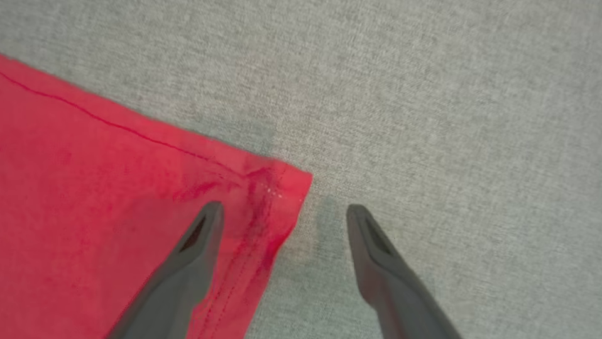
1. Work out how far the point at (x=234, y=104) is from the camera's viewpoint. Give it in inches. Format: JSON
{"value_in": 4.6}
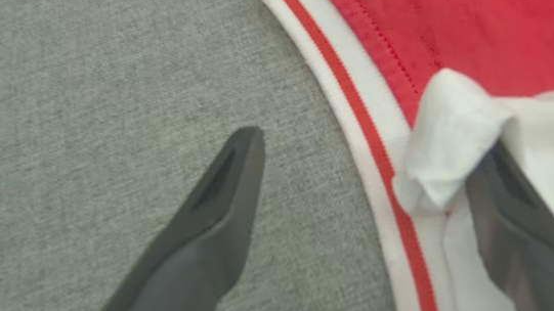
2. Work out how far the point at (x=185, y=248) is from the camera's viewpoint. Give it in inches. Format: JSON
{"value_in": 3.2}
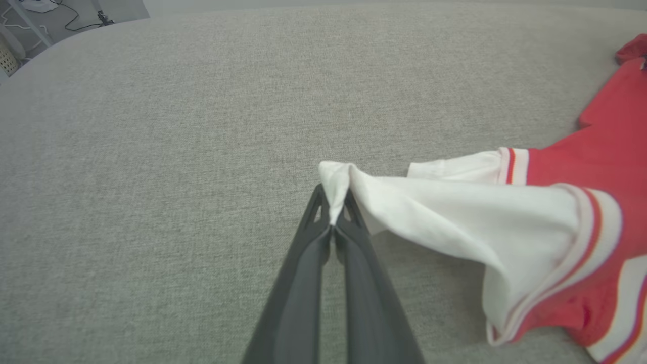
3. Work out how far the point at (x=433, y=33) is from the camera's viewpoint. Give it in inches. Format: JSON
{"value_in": 9.2}
